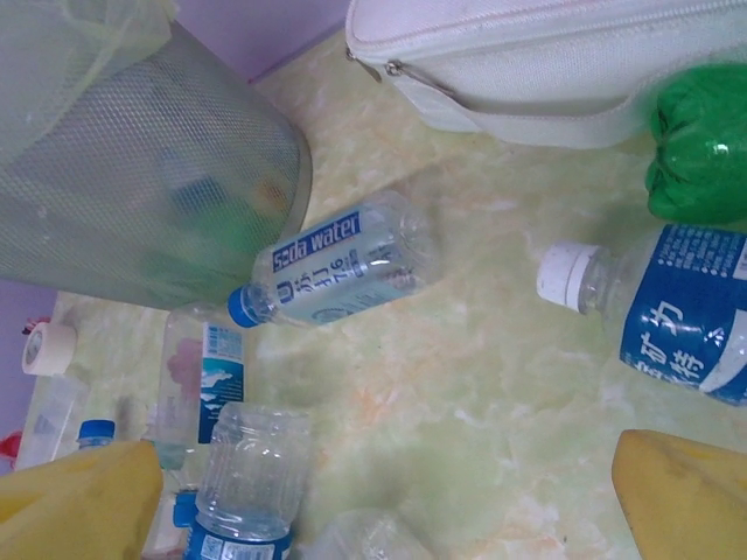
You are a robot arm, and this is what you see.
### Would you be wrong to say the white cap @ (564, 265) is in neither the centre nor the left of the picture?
no

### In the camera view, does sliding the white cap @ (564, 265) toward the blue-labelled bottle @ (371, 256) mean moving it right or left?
left

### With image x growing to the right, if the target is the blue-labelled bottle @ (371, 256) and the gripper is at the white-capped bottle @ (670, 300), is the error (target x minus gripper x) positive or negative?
negative

